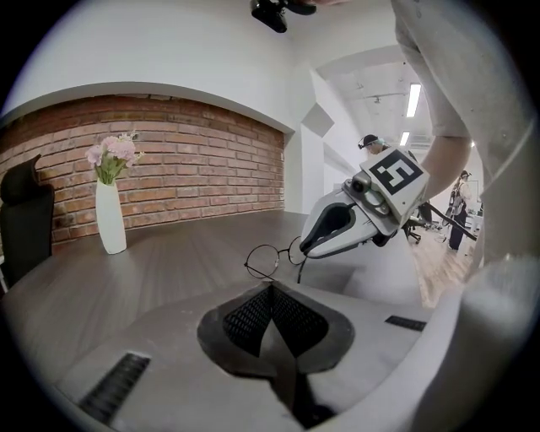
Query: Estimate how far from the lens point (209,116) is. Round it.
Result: Somewhere near 24 in.
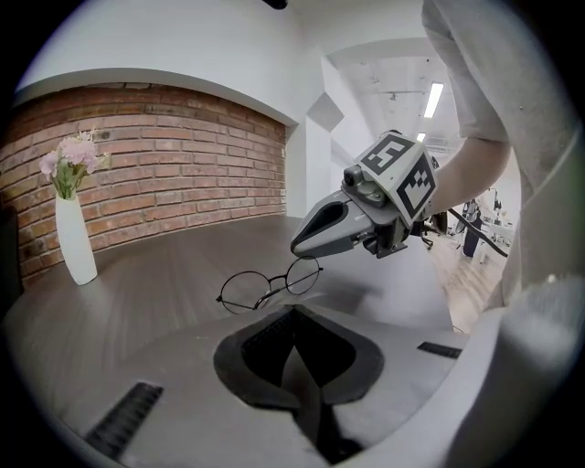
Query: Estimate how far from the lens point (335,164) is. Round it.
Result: Somewhere near 69 in.
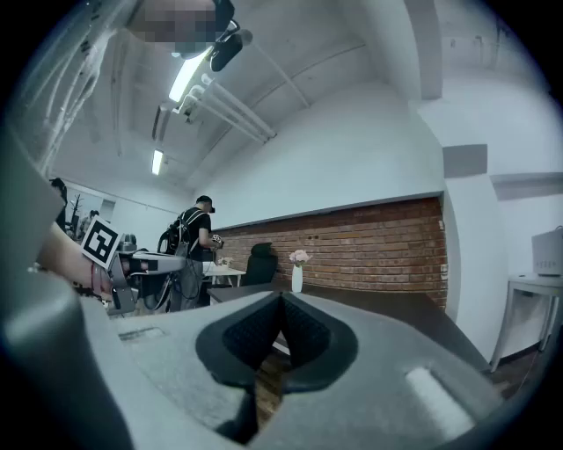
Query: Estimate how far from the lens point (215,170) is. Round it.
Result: Somewhere near 133 in.
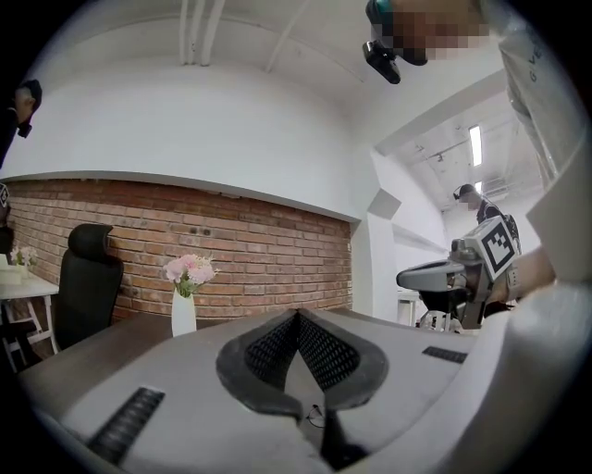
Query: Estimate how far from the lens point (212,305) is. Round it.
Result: Somewhere near 24 in.
